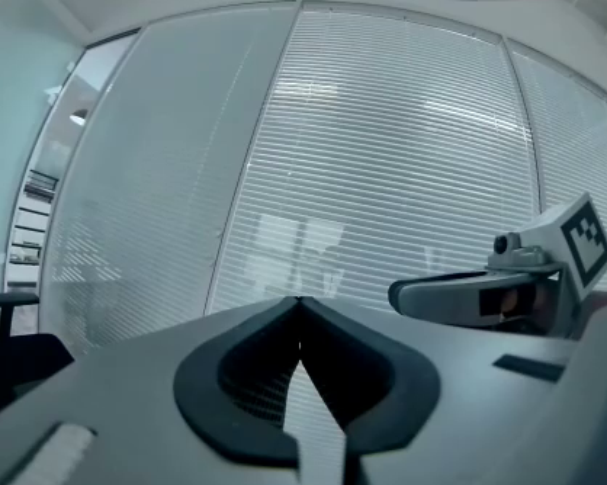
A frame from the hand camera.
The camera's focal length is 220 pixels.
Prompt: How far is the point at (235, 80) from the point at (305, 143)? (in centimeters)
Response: roughly 44.8 cm

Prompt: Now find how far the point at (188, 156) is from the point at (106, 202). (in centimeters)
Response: roughly 47.6 cm

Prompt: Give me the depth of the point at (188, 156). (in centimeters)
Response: roughly 73.8 cm

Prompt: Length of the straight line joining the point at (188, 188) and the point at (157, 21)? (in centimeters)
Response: roughly 136.9 cm

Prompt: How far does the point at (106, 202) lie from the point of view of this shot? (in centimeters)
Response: roughly 77.5 cm

